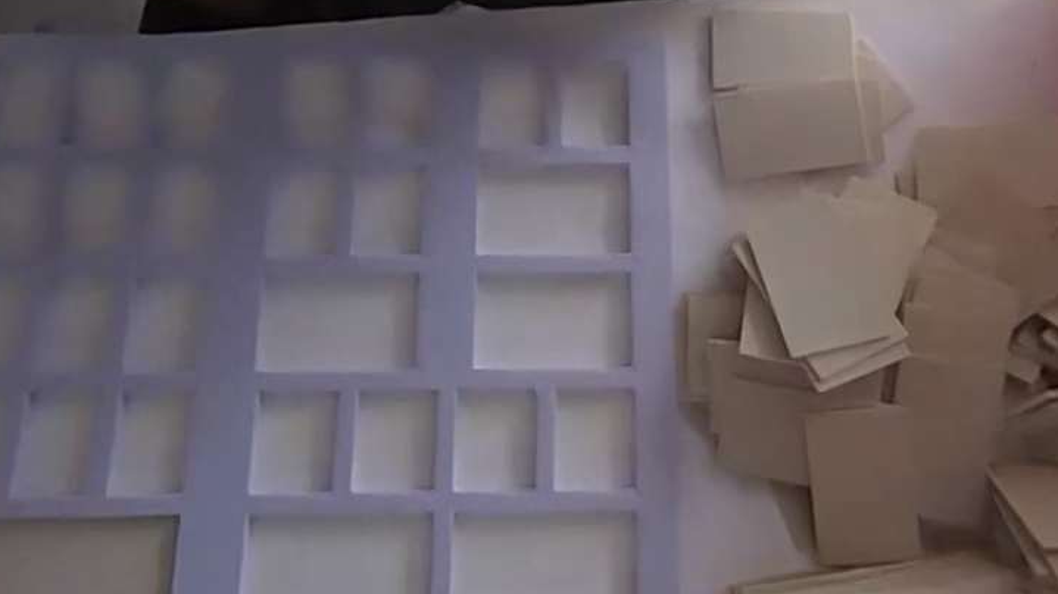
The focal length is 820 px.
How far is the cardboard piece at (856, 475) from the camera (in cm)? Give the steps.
Edges: (861, 407), (861, 566)
Physical size ≈ 8.7 cm
Apparent size = 566 - 407 = 159 px
Depth = focal length * physical size / apparent size = 820 * 8.7 / 159 = 44.9 cm
